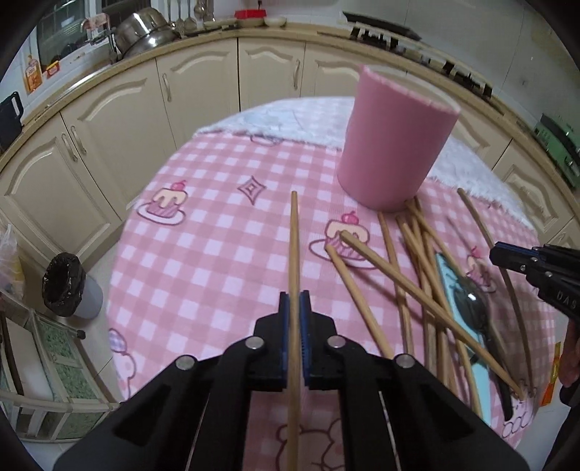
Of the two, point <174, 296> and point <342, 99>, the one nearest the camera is point <174, 296>.
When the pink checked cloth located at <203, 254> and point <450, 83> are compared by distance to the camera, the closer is the pink checked cloth located at <203, 254>.
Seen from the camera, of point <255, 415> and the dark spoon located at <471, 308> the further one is the dark spoon located at <471, 308>.
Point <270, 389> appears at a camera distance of 2.6 in.
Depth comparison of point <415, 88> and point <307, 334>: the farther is point <415, 88>.
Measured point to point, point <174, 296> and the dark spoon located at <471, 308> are 8.9 in apart.
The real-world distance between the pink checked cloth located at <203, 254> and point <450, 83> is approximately 30.7 in.
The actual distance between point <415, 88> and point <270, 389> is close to 8.9 in.
